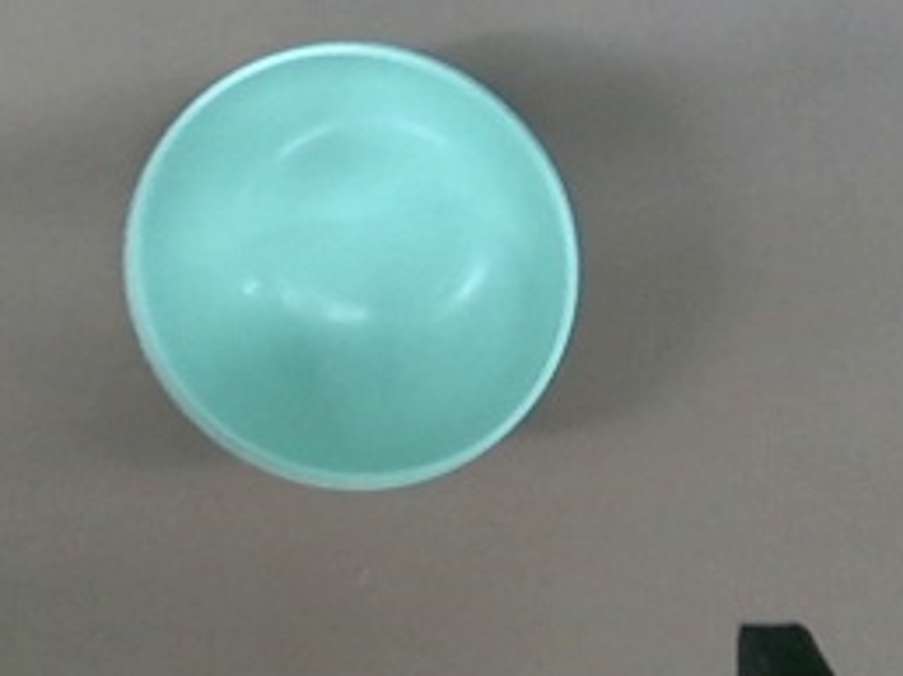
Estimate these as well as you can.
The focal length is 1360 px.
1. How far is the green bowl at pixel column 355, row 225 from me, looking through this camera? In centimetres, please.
44.3 cm
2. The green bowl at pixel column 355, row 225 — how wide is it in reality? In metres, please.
0.134 m
